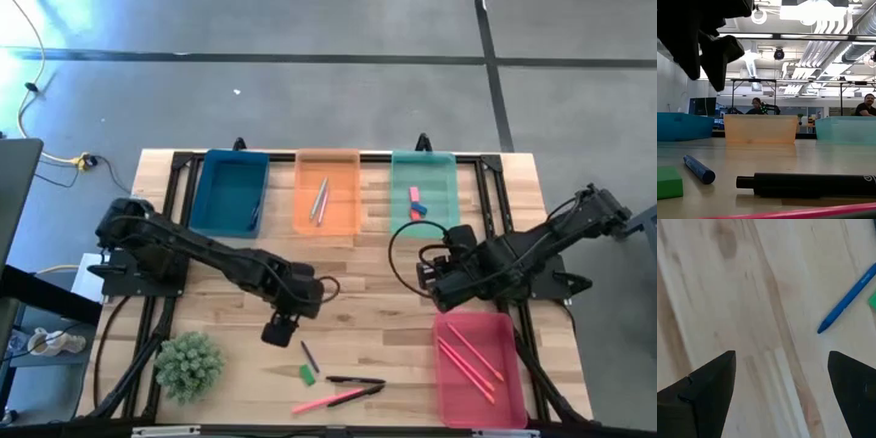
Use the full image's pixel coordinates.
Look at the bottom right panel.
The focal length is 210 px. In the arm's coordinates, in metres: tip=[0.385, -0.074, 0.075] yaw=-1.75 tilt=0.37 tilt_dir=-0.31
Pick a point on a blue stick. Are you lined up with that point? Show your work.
Blue stick: pixel (849, 298)
Spot straight below the gripper: (773, 346)
Gap right in the picture ≈ 0.073 m
Gap up in the picture ≈ 0.047 m
Picture right, in the arm's axes = (cos(yaw), sin(yaw)) = (cos(-1.75), sin(-1.75)) = (-0.178, -0.984)
Picture up, in the arm's axes = (-sin(yaw), cos(yaw)) = (0.984, -0.178)
Move = gap right * picture right + gap up * picture up = 0.073 * (-0.178, -0.984) + 0.047 * (0.984, -0.178) = (0.033, -0.080) m
Target = tip + move = (0.385, -0.074) + (0.033, -0.080) = (0.418, -0.154) m
Distance to move = sqrt(0.033^2 + (-0.080)^2) = 0.087 m
Lined up (within 0.02 m)? 0.087 >= 0.02, so no
